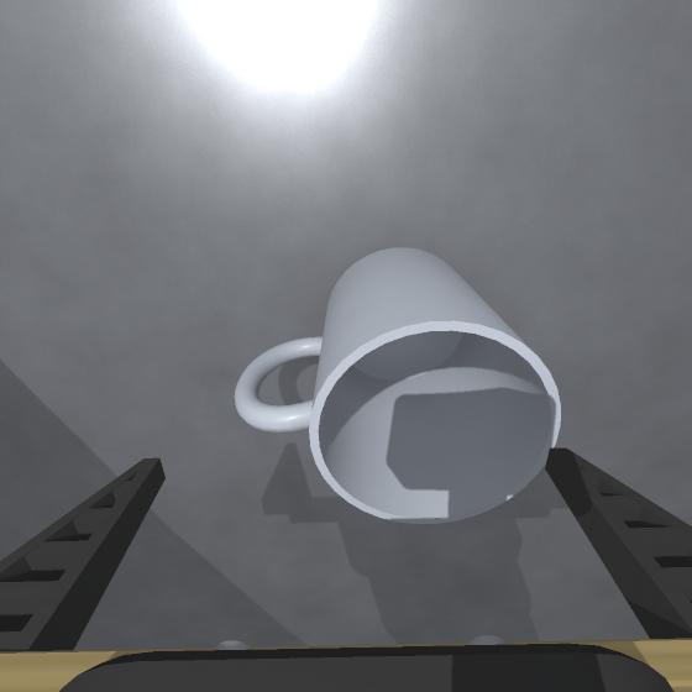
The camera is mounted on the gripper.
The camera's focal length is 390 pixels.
The distance from the camera to the mug at (415,394) comes out to 0.214 m.
The surface at (497,436) and the mug at (415,394) sit about 0.064 m from each other.
In the real scene, the surface at (570,355) and the surface at (115,57) are separated by 0.272 m, point to point.
From the lens, the surface at (497,436) is about 0.155 m away.
Of the surface at (187,16) and the surface at (627,291), the more remote from the camera is the surface at (627,291).
The distance between the lens and the surface at (115,57) is 0.168 m.
Between the surface at (659,473) and the surface at (1,131), the lens is nearest to the surface at (1,131).
The camera sees the surface at (570,355) at a depth of 0.228 m.
